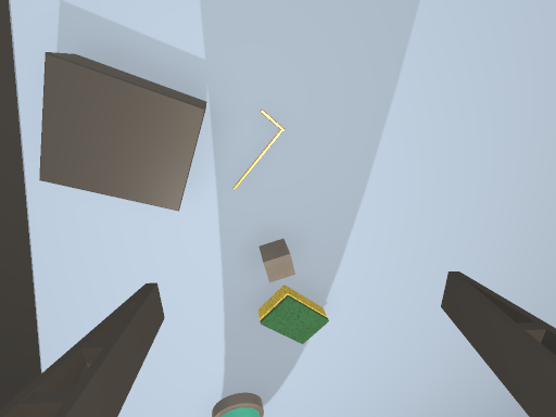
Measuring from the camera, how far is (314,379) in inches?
19.95

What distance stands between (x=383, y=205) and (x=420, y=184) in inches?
2.12

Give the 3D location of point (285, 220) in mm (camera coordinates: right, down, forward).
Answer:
(9, 15, 337)

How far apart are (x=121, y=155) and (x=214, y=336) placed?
0.293 metres

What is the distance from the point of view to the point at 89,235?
293mm

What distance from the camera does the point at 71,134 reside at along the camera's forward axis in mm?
204

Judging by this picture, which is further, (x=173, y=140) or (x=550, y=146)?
(x=550, y=146)

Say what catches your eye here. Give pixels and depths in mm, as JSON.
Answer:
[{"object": "box", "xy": [116, 131], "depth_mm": 210}, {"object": "cube", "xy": [277, 260], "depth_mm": 320}, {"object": "sponge", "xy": [292, 315], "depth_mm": 377}, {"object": "hex key", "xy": [264, 151], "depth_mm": 289}]

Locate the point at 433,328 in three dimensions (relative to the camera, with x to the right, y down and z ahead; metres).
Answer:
(0.289, 0.223, 0.513)

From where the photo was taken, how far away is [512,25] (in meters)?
0.287

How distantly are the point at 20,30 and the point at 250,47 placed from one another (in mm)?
174

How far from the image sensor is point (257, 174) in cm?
30.2

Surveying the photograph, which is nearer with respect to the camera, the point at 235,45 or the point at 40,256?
the point at 235,45

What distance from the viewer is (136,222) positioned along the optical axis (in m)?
0.297

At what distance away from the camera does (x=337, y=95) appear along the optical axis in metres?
0.281

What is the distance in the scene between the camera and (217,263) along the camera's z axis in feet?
1.129

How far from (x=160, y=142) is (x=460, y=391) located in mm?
847

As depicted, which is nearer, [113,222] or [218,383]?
[113,222]
